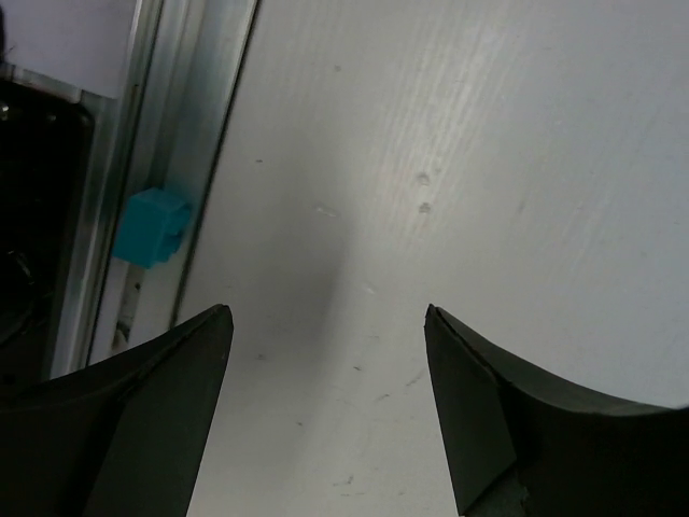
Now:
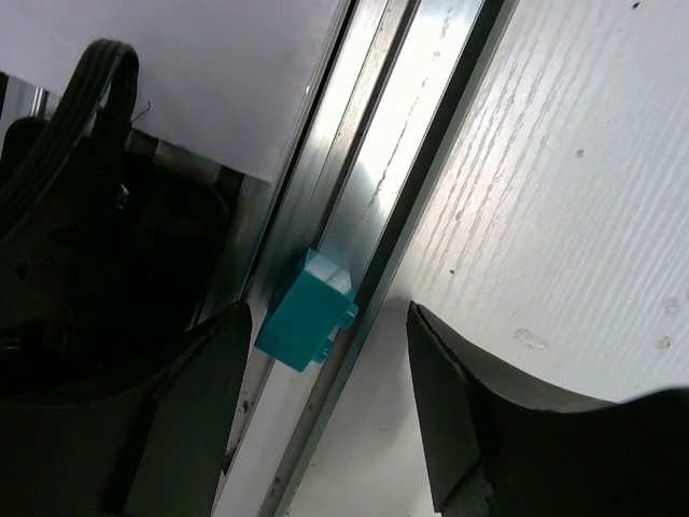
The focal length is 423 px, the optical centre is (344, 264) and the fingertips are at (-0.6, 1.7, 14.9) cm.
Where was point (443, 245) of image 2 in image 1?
[249, 140]
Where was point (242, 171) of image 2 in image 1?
[98, 94]
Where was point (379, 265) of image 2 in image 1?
[210, 164]
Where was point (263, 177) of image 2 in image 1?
[113, 96]
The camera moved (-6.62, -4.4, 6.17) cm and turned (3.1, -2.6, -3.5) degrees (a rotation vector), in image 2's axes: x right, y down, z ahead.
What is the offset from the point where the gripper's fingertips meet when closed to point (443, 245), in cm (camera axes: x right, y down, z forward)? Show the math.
Match in image 1: (249, 140)
Lens distortion: small
Corrected for the turn = (249, 140) rotated by (-3.1, 2.6, 3.5) degrees = (277, 161)
Disparity in x = 277 - 443 = -166 px
Pixels from centre = 277 - 344 = -67 px
Depth = (focal length * move right - pixels from centre * move ahead) / disparity = (423 * (-6.62) - (-67) * 6.17) / (-166) = (-2800.26 - (-413.39)) / (-166) = -2386.87 / (-166) = 14.4 cm
Right of the camera = (x - centre x) * depth / focal length = (443 - 344) * 14.4 / 423 = 3.4 cm
Down from the camera = (y - centre y) * depth / focal length = (245 - 264) * 14.4 / 423 = -0.6 cm
Offset = (right, down, depth) - fingertips = (3.4, -0.6, 14.4) - (-0.6, 1.7, 14.9) = (4.0, -2.3, -0.5) cm
Between the fingers? no
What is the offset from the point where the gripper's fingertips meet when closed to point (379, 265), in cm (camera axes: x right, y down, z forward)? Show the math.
Match in image 1: (210, 164)
Lens distortion: small
Corrected for the turn = (210, 164) rotated by (-3.1, 2.6, 3.5) degrees = (238, 182)
Disparity in x = 238 - 379 = -141 px
Pixels from centre = 238 - 344 = -106 px
Depth = (focal length * move right - pixels from centre * move ahead) / disparity = (423 * (-6.62) - (-106) * 6.17) / (-141) = (-2800.26 - (-654.02)) / (-141) = -2146.24 / (-141) = 15.2 cm
Right of the camera = (x - centre x) * depth / focal length = (379 - 344) * 15.2 / 423 = 1.3 cm
Down from the camera = (y - centre y) * depth / focal length = (265 - 264) * 15.2 / 423 = 0.0 cm
Offset = (right, down, depth) - fingertips = (1.3, 0.0, 15.2) - (-0.6, 1.7, 14.9) = (1.9, -1.7, 0.3) cm
Between the fingers? maybe
